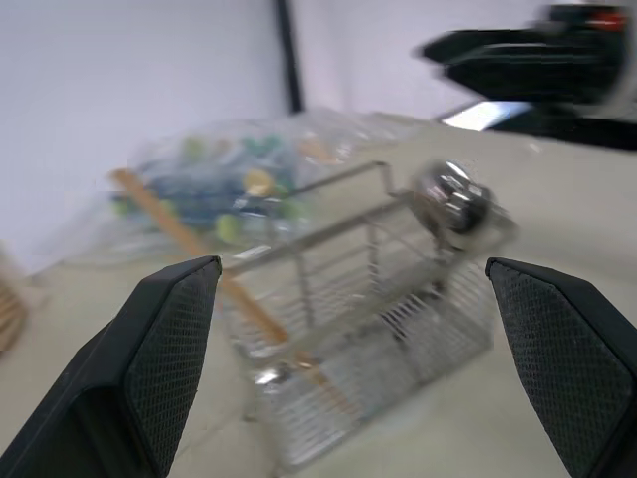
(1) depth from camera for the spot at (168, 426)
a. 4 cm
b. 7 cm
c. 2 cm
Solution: b
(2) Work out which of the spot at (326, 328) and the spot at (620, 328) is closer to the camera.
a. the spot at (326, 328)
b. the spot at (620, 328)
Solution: b
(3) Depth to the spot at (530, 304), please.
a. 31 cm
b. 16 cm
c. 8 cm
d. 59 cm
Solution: c
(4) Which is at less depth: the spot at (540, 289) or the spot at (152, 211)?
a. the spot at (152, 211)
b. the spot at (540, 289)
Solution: b
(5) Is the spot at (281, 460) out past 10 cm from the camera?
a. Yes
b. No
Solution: a
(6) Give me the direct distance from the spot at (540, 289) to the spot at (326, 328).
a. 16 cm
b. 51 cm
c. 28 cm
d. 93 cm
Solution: a
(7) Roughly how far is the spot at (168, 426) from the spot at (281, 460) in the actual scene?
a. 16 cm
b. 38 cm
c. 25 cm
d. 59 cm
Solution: c
